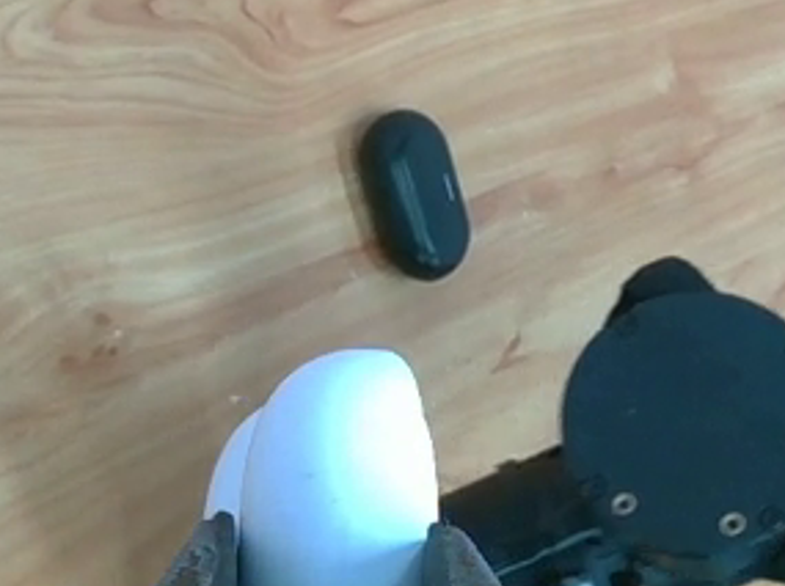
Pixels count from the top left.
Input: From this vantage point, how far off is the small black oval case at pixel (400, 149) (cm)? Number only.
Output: 45.3
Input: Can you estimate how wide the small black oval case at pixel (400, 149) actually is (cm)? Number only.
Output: 3.6
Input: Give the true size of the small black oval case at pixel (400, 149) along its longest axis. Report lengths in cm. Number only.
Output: 6.4
